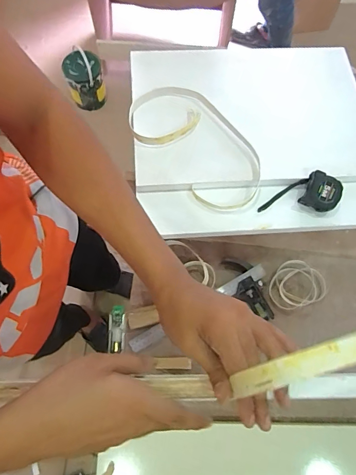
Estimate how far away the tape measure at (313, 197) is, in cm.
68.6
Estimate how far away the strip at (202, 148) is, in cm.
72.2
